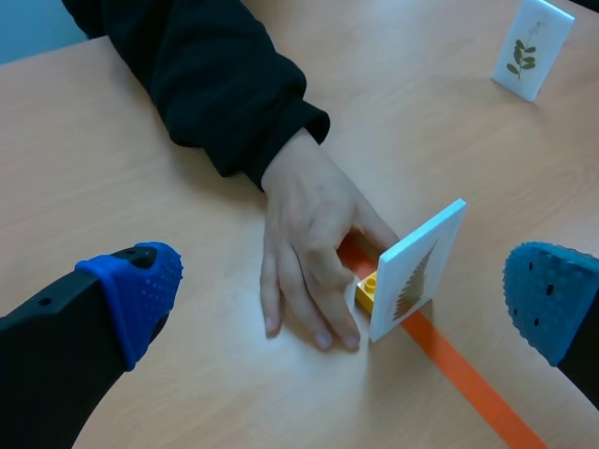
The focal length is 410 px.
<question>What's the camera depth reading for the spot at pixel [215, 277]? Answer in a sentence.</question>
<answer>From the lens, the spot at pixel [215, 277] is about 12.5 inches away.</answer>
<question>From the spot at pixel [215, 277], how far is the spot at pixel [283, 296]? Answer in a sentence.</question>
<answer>As the crow flies, the spot at pixel [215, 277] to the spot at pixel [283, 296] is 2.2 inches.</answer>
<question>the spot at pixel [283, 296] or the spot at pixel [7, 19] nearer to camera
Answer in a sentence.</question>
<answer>Of the spot at pixel [283, 296] and the spot at pixel [7, 19], the lower depth value goes to the spot at pixel [283, 296].</answer>
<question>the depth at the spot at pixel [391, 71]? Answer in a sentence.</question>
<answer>The camera sees the spot at pixel [391, 71] at a depth of 18.5 inches.</answer>
